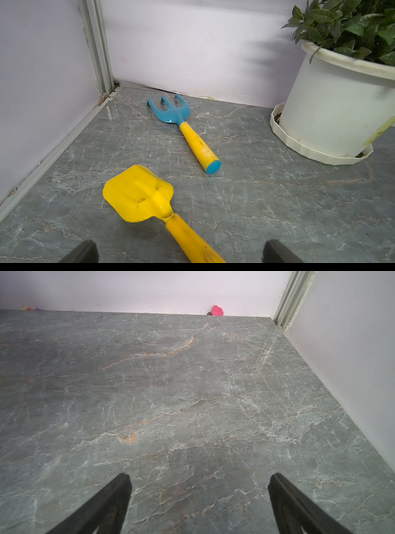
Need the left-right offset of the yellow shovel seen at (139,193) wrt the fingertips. 4.4 cm to the left, roughly.
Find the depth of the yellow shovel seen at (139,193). That's 20.0 cm.
